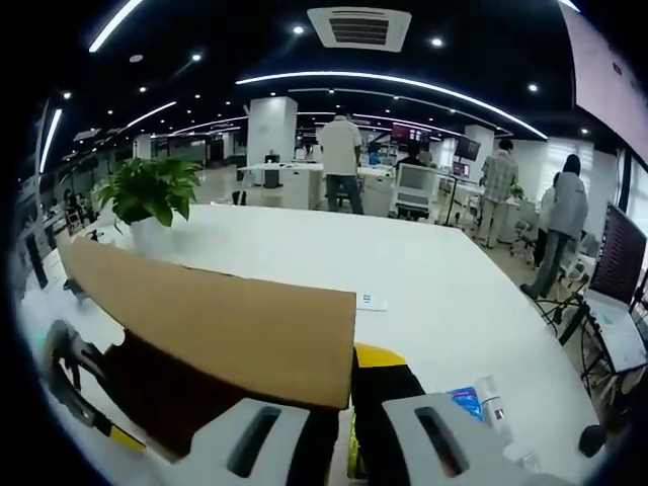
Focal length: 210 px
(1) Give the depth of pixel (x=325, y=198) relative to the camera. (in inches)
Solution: 141.5 inches or so.
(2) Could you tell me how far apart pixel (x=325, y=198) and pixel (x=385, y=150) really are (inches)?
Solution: 107.1 inches or so.
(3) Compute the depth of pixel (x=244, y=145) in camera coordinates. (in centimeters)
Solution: Close to 517.2 centimeters.
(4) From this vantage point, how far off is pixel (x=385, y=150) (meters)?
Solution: Around 5.135 meters.
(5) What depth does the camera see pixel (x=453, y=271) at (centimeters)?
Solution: Maybe 55.9 centimeters.
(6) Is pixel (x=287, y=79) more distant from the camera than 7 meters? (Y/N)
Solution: N
